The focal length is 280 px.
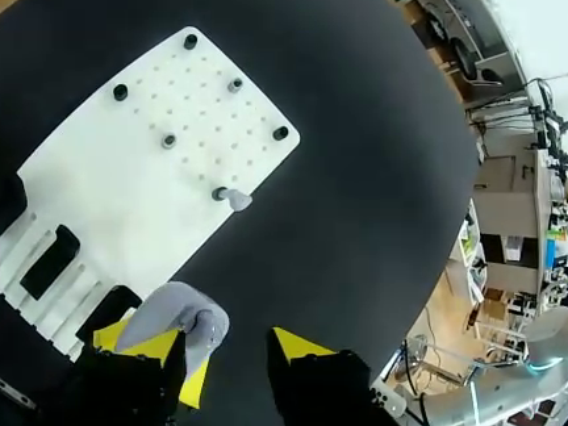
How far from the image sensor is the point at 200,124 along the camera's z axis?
0.714ft

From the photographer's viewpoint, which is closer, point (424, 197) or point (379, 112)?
point (379, 112)

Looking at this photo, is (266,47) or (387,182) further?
(387,182)

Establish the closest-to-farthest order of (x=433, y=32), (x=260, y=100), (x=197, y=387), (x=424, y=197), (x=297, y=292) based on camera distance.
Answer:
(x=197, y=387), (x=260, y=100), (x=297, y=292), (x=424, y=197), (x=433, y=32)

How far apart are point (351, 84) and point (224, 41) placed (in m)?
0.157

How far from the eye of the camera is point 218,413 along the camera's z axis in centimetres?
23.1

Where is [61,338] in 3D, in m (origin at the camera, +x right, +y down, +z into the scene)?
(-0.181, 0.104, 0.158)

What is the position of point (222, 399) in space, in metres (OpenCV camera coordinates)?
(-0.055, 0.190, 0.233)

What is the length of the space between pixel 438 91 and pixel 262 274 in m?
0.450

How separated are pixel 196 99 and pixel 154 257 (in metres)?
0.138

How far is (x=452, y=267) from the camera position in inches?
60.81

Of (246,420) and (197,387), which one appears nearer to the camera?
(197,387)

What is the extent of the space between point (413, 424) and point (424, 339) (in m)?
1.372

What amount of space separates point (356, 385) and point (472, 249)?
6.115 ft

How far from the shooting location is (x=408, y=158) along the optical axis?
354 mm

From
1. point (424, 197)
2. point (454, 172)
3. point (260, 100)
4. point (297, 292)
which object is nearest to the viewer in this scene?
point (260, 100)

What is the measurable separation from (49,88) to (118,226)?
14.3 cm

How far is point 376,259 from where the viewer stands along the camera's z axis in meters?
0.323

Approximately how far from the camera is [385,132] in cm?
33.1

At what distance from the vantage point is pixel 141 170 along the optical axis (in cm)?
19.5

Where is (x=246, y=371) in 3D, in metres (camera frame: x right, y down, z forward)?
(-0.033, 0.159, 0.246)

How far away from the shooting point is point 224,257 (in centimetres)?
23.3

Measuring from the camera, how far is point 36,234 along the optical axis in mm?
152
